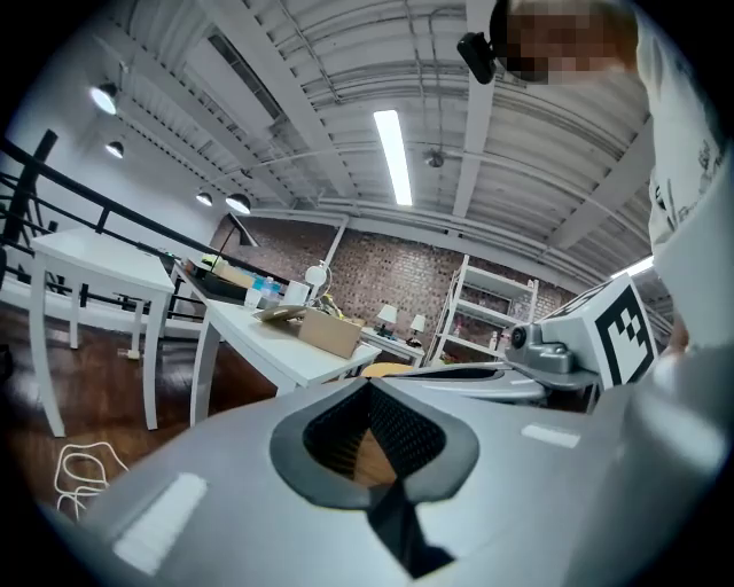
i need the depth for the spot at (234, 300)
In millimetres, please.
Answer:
812 mm
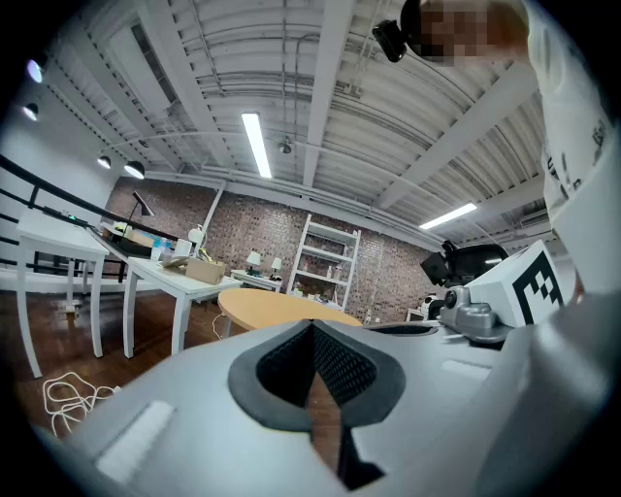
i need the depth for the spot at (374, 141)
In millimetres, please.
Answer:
1671 mm
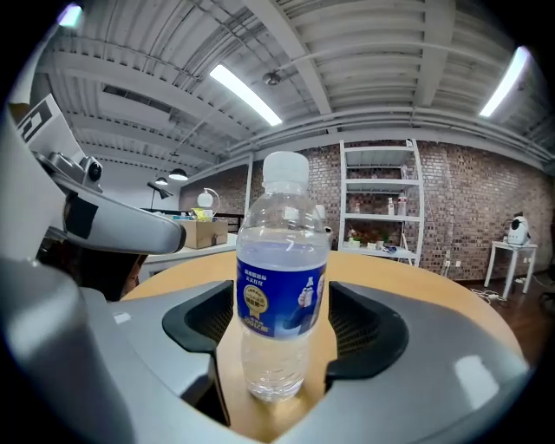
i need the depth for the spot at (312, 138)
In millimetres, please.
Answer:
2299 mm
